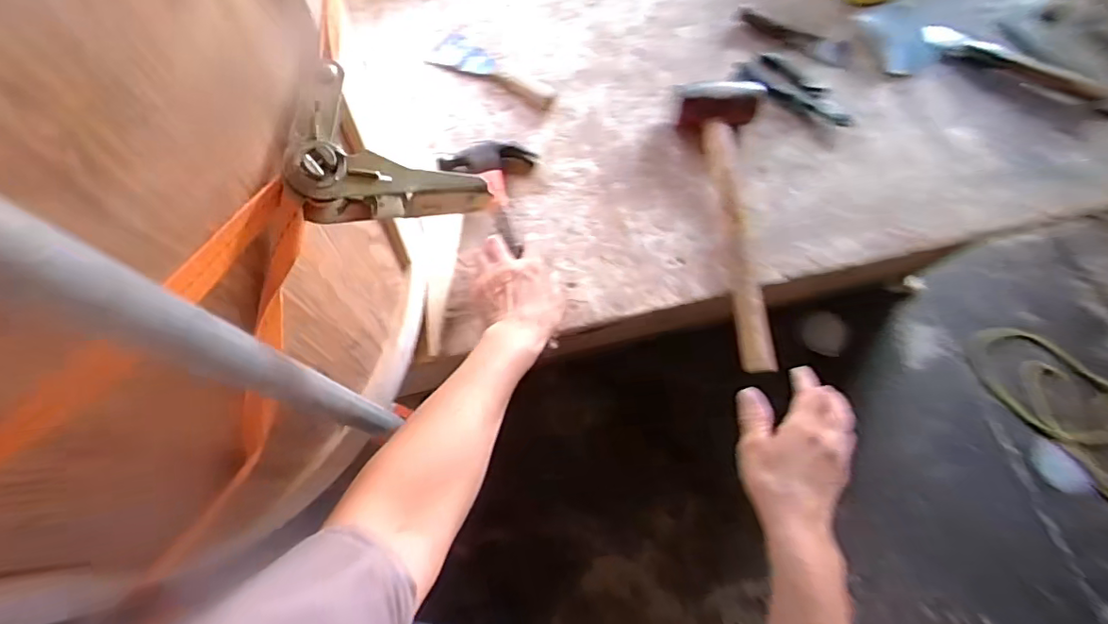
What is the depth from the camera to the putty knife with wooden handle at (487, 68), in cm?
77.3
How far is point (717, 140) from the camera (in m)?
0.621
